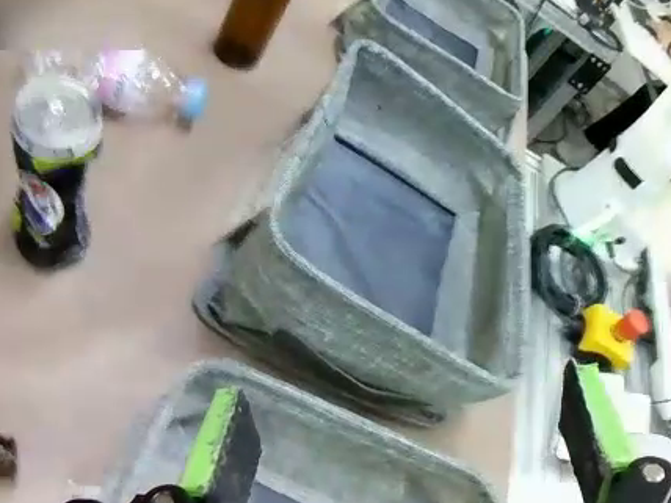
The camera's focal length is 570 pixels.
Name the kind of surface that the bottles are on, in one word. Table
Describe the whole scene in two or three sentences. Several grey fabric bins stand in a row on a light brown surface, with plastic bottles and a brown cylindrical object to their left. Black and green gripper fingers reach in from the bottom of the view. On the right are cables, a yellow and red button, and other equipment.
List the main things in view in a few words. Grey fabric bins, plastic bottles, brown cylindrical object, gripper fingers, cables, yellow and red button
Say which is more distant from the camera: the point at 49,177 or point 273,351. point 273,351
